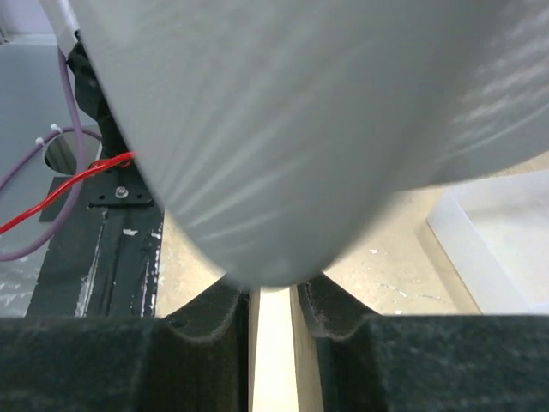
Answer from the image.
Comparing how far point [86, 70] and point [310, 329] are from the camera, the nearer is point [310, 329].
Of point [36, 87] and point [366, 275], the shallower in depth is point [366, 275].
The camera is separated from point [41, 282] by 346 mm.
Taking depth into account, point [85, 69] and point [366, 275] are 344 mm apart.
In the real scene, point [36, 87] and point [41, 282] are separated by 335 mm, point to point.
